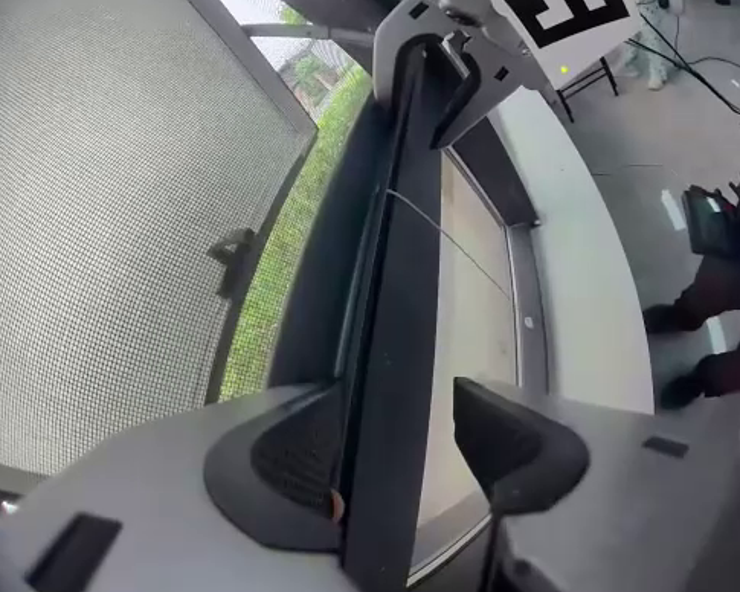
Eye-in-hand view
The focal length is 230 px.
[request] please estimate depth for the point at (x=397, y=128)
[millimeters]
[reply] approximately 169 mm
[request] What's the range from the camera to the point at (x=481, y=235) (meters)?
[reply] approximately 0.671 m
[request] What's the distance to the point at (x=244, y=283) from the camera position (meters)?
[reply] approximately 0.375 m
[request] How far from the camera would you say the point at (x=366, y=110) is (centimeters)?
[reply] approximately 15.2 cm
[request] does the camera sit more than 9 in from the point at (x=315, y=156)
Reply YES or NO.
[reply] YES
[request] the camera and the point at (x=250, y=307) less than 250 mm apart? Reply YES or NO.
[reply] NO
